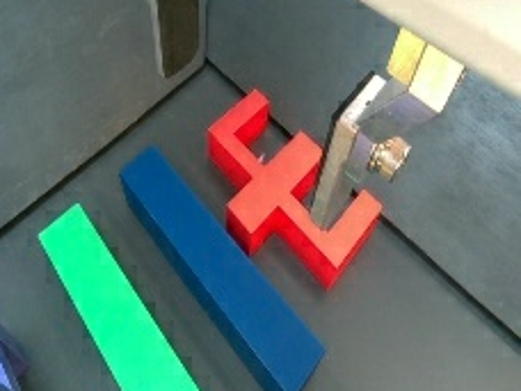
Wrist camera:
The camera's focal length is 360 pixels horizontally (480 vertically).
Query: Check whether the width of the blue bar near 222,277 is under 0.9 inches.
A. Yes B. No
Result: B
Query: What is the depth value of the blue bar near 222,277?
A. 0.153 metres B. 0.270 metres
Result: B
